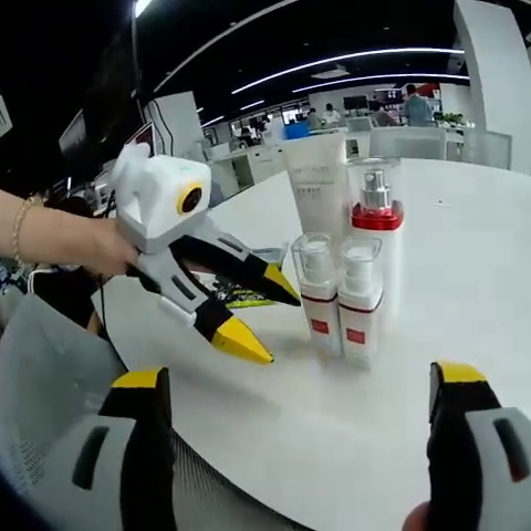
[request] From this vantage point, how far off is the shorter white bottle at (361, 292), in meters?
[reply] 0.143 m
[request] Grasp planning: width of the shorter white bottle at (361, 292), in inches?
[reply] 1.1 in
